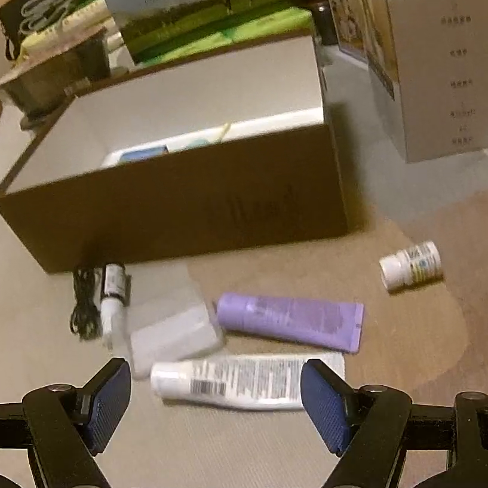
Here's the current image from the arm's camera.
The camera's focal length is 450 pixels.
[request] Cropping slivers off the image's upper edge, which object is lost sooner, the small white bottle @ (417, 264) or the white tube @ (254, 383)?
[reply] the small white bottle
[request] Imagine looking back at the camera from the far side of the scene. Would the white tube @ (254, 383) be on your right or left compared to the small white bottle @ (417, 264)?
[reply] right
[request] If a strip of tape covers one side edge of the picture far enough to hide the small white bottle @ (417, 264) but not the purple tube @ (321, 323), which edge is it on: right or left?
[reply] right
